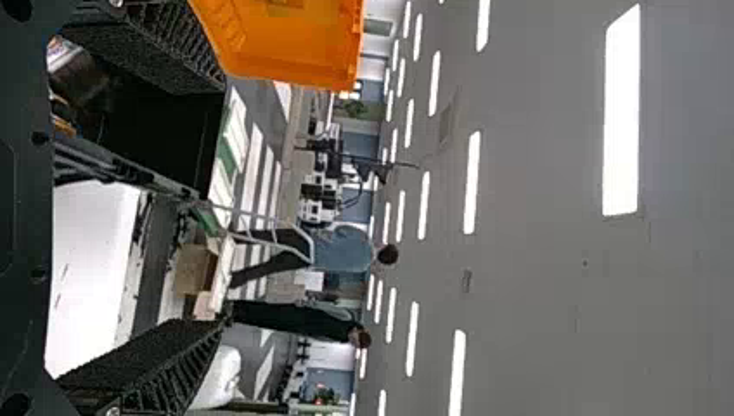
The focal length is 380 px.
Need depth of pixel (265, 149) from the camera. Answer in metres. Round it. about 5.24 metres
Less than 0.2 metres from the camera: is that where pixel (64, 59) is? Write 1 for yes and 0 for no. 0
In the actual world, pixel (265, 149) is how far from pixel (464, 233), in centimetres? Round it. about 293 centimetres
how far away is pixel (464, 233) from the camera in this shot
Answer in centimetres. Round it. about 485 centimetres
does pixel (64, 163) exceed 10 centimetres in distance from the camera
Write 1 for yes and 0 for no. 1
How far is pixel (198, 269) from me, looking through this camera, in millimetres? about 2676 millimetres
